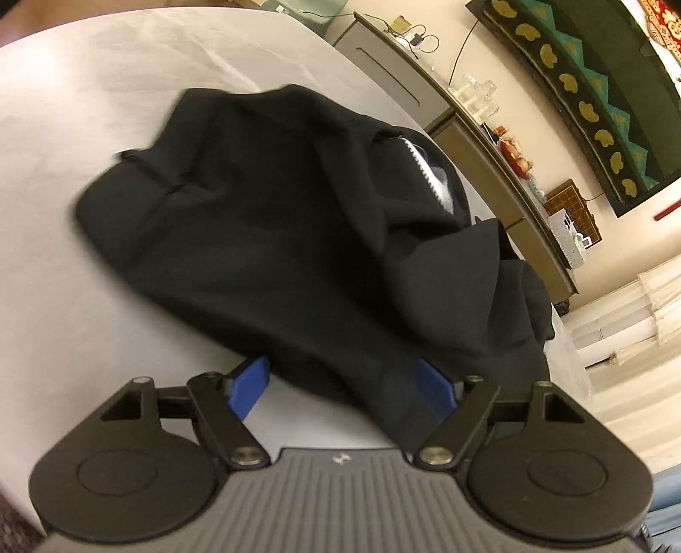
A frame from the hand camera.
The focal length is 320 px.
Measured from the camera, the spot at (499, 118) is 1.3 m away.
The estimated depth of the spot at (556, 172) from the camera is 1.4 m.
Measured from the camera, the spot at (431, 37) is 1.2 m away.
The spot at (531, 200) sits 1.2 m from the camera.
